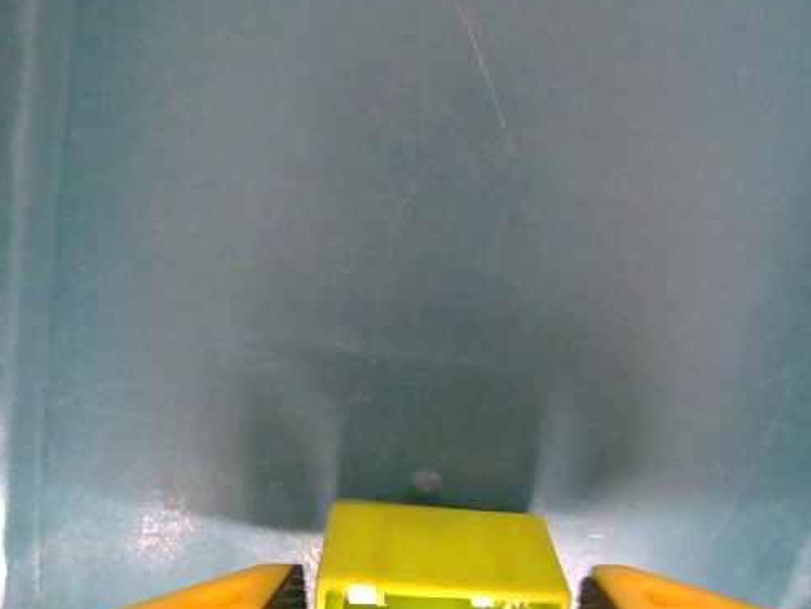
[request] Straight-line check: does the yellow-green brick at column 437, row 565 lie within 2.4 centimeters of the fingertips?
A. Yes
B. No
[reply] A
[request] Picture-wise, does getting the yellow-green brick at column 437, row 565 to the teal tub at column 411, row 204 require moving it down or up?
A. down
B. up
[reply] B
